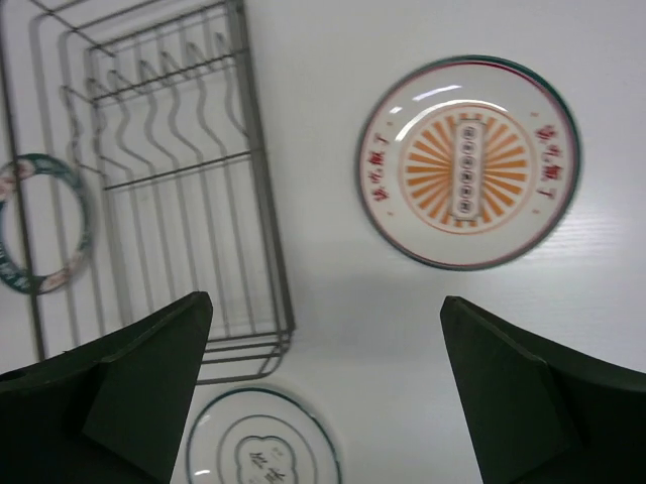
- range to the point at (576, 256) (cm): 35.9
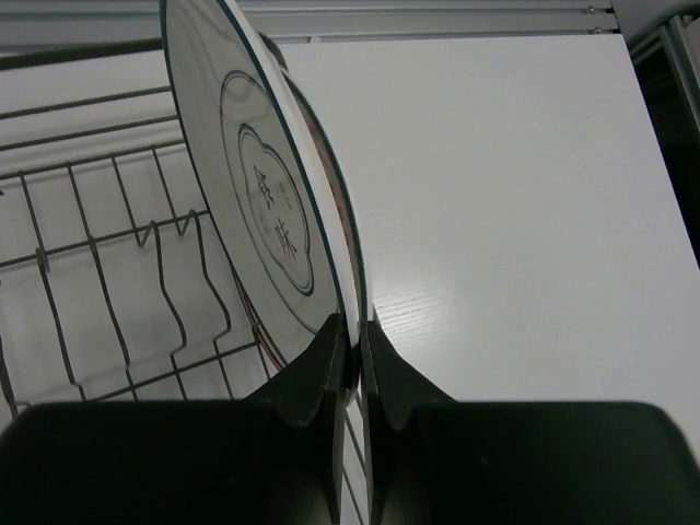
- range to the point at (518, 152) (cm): 45.3
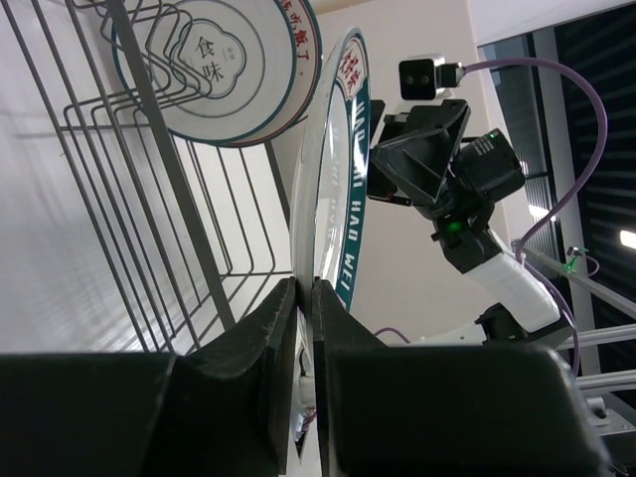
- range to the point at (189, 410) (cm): 4.6
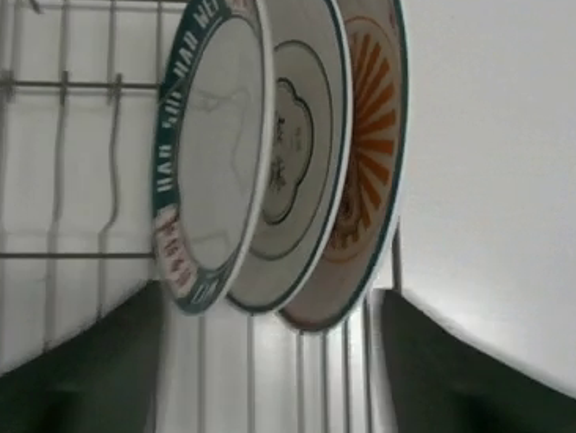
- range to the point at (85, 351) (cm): 9.8
